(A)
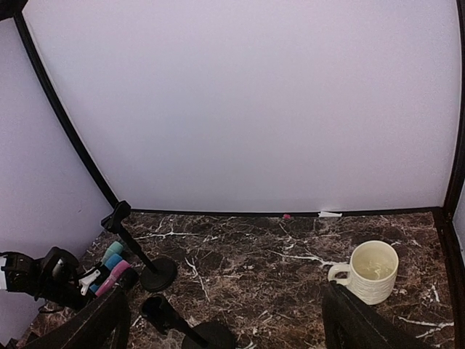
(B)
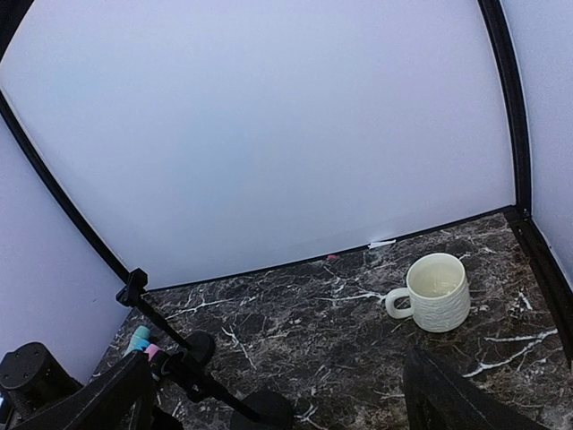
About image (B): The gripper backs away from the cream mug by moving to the left.
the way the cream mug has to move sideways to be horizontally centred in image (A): left.
